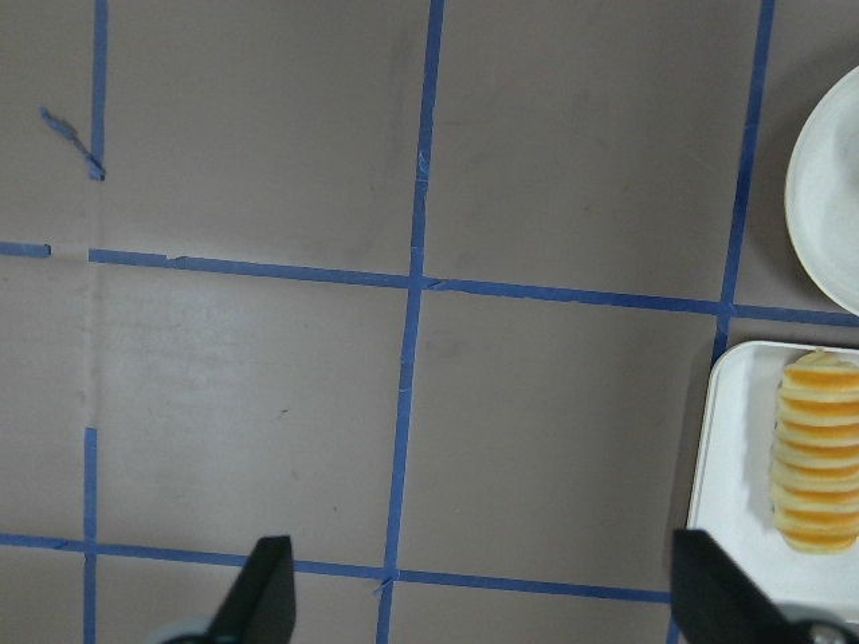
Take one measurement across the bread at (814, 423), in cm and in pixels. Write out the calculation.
True size ≈ 15.2 cm
Edges: (814, 353), (814, 553)
Size in the image = 553 - 353 = 200 px
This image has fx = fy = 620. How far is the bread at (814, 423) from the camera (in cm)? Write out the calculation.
Depth = focal length * true size / size in the image = 620 * 15.2 / 200 = 47.1 cm
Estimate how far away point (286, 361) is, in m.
0.482
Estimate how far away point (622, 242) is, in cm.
46.5
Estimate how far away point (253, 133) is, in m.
0.455
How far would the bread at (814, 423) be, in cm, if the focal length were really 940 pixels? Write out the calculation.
Depth = focal length * true size / size in the image = 940 * 15.2 / 200 = 71.4 cm
